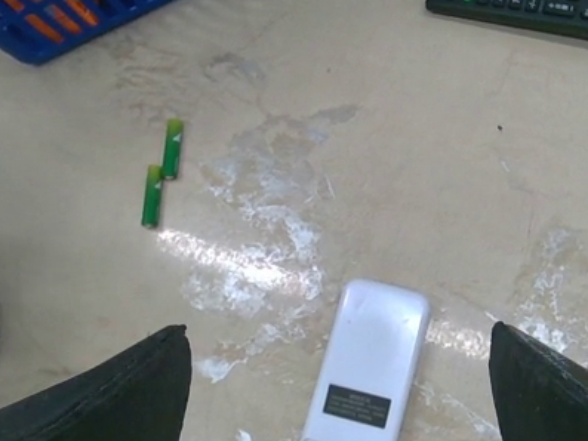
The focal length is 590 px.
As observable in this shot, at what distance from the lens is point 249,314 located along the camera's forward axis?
14.76 inches

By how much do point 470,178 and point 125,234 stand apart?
236mm

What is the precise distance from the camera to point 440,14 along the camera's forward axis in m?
0.413

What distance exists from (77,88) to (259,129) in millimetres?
151

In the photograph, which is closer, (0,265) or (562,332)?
(562,332)

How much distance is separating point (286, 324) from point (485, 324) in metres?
0.123

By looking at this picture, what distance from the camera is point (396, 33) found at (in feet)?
1.370

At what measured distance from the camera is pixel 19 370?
0.397 metres

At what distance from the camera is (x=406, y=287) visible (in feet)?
1.173

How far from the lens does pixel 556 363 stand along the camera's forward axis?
0.347 ft

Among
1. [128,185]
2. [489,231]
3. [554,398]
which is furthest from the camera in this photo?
[128,185]

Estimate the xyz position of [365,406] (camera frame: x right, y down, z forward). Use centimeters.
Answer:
(4.1, 10.6, 32.3)

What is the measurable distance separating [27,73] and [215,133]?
0.168 m

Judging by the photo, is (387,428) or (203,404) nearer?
(387,428)

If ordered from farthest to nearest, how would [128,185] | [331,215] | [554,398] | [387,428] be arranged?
[128,185] > [331,215] > [387,428] > [554,398]

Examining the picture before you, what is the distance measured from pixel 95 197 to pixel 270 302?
0.152 metres

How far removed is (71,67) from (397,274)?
29.8 cm

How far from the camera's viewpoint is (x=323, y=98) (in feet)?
1.356

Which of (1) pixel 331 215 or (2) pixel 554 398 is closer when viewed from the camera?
(2) pixel 554 398

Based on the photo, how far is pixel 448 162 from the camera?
14.90 inches

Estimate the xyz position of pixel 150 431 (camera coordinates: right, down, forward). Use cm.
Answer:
(-2.9, 4.3, 11.7)

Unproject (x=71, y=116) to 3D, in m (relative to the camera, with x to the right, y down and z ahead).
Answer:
(-0.164, -0.077, 0.455)

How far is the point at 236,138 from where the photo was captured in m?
0.418
